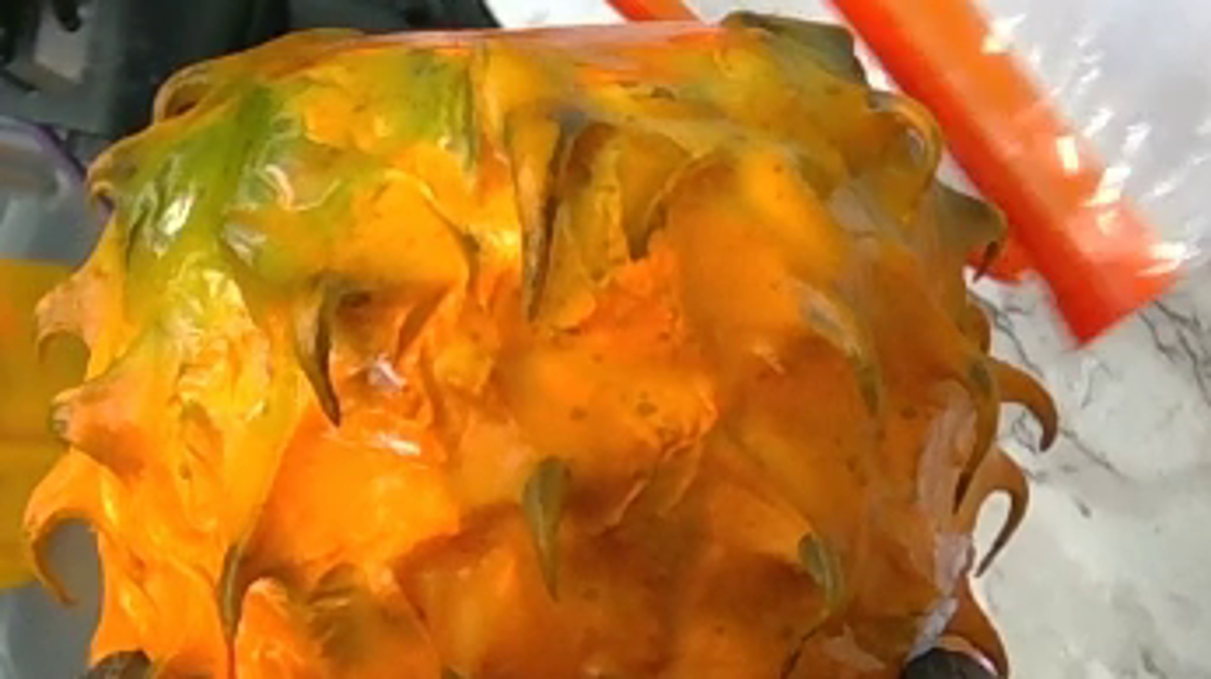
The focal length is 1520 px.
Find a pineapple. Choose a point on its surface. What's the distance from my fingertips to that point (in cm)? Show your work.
Where the fingertips would meet: at (543, 674), depth ~ 14.9 cm
Pineapple: at (533, 467), depth ~ 11.0 cm
Ahead = object depth - fingertip depth = 11.0 - 14.9 = -3.9 cm
Right of the fingertips ~ 0.1 cm
Down from the fingertips ~ -2.0 cm
Total distance = sqrt(ahead**2 + right**2 + down**2) = sqrt((-3.9)**2 + 0.1**2 + (-2.0)**2) = 4.4 cm
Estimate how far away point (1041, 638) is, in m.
0.344
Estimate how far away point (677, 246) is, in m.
0.117
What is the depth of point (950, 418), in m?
0.128
